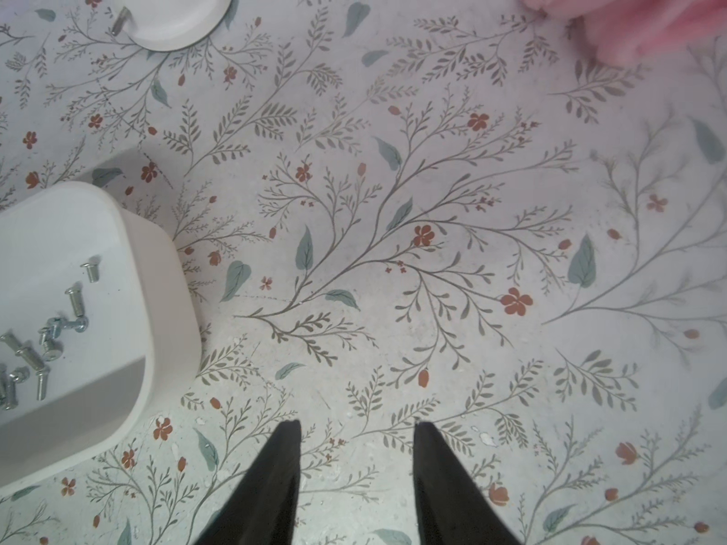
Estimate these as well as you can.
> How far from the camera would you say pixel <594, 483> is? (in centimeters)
19.6 cm
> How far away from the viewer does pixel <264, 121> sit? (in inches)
10.0 in
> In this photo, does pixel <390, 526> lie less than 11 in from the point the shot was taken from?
yes
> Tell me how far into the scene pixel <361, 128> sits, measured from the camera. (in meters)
0.241 m
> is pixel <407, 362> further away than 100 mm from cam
yes
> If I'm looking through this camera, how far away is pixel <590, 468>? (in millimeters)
197 mm
